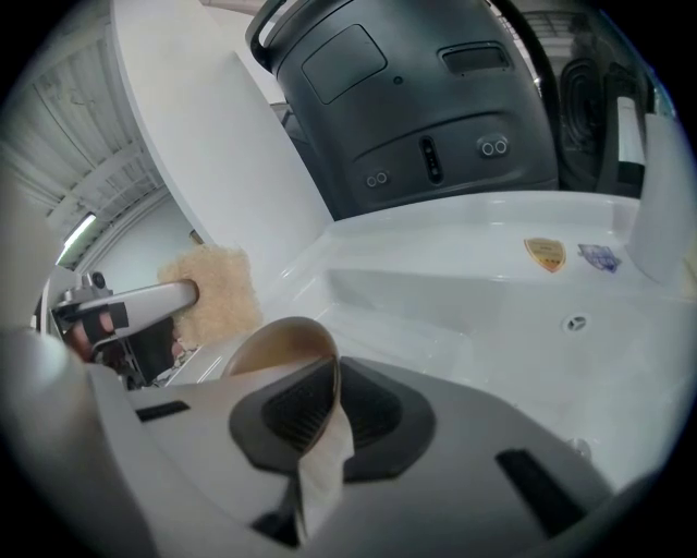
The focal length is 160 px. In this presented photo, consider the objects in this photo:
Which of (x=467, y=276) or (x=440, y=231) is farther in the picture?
(x=440, y=231)

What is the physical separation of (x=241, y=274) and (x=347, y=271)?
122 millimetres

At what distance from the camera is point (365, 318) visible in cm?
20.6

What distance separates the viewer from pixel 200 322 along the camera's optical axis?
0.389ft

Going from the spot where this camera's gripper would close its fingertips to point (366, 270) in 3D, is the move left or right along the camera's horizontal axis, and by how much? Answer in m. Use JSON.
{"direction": "right", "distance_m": 0.036}

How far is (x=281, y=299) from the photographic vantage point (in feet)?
0.752

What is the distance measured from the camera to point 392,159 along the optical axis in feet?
0.891

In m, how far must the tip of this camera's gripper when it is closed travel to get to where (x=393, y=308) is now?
0.103

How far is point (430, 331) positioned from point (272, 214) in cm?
30.3

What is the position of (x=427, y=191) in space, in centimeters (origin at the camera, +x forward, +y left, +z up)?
(27.8, -17.0, 17.1)

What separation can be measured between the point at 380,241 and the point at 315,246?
13.2 cm

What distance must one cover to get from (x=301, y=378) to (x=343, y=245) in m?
0.205

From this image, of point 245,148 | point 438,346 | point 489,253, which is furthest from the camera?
point 245,148

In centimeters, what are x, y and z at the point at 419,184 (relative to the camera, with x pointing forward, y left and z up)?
(27.8, -15.5, 18.3)

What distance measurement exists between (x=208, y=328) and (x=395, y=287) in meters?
0.187

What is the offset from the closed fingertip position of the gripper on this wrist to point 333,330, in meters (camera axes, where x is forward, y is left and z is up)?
(0.108, 0.002, -0.017)

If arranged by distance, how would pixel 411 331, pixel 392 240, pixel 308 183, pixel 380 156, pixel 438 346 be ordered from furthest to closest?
pixel 308 183 > pixel 380 156 > pixel 392 240 > pixel 411 331 > pixel 438 346

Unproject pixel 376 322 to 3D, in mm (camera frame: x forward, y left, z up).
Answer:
(196, -44, -54)

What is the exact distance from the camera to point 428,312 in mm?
152

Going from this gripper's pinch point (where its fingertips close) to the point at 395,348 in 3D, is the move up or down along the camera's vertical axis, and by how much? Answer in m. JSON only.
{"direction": "down", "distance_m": 0.022}

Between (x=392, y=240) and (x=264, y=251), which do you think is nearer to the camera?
(x=392, y=240)

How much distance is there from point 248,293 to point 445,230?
0.706 ft

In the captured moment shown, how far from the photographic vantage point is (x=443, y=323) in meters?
0.145

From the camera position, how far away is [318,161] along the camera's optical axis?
35.5 cm

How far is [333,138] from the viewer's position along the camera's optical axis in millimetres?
295

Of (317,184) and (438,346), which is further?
(317,184)

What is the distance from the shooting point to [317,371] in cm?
8.7
